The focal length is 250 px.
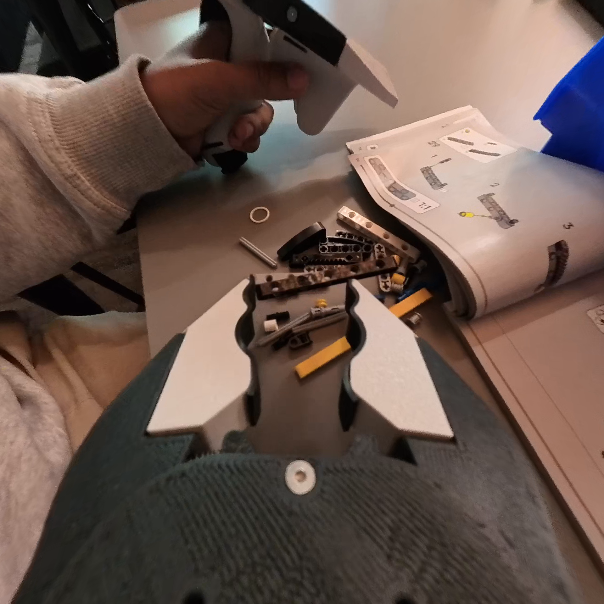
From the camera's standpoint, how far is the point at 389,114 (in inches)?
9.76

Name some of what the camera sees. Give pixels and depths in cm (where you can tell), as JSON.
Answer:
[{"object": "open instruction booklet", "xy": [490, 228], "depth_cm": 15.2}, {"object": "grey axle", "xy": [258, 251], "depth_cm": 19.7}, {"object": "yellow beam", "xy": [323, 359], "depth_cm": 15.9}, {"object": "long black beam", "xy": [372, 266], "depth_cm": 15.8}, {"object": "white ring", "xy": [259, 215]}]

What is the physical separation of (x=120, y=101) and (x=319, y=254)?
0.16m

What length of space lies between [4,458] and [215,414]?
0.18m

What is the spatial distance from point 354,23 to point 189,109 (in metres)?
0.29

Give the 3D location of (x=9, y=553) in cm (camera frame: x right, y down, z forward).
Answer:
(-15.5, 13.3, 13.4)

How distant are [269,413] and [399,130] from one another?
268 millimetres

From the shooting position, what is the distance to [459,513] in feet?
0.15

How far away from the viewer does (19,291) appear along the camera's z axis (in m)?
0.23

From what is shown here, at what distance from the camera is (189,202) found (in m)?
0.23

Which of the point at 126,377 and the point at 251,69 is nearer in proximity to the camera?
the point at 251,69

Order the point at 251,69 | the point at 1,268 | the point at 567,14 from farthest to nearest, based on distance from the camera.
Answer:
the point at 567,14 → the point at 1,268 → the point at 251,69

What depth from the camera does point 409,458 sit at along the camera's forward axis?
60mm

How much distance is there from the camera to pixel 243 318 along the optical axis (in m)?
0.10

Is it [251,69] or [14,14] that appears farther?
[14,14]

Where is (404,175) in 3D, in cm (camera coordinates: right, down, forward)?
(8.3, -10.3, 20.7)

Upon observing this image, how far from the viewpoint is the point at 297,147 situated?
0.24 m

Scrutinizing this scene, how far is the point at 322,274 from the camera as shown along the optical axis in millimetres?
155
